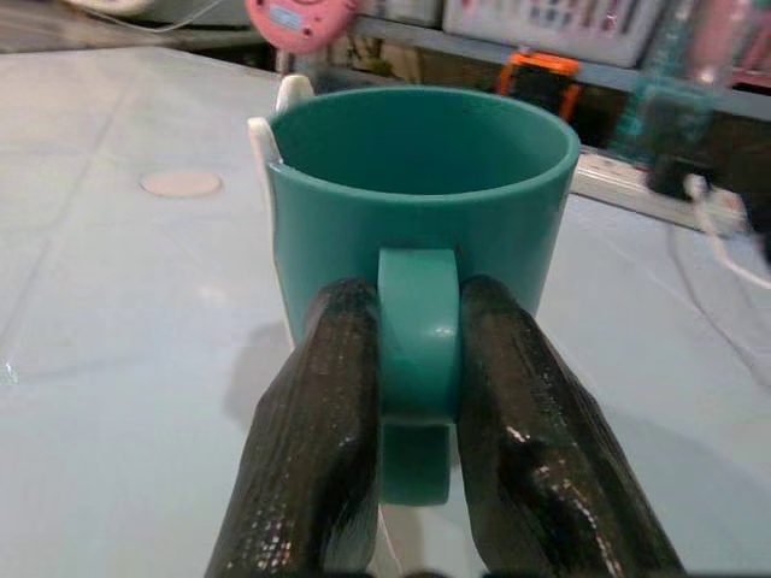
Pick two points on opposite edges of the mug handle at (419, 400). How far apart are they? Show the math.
True size: about 5.0 cm
Endpoints: (418, 249), (421, 504)
Size in the image = sqrt((421 - 418)^2 + (504 - 249)^2) = 255 px
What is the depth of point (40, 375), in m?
0.167
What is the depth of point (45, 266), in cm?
22.0
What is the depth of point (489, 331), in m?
0.071
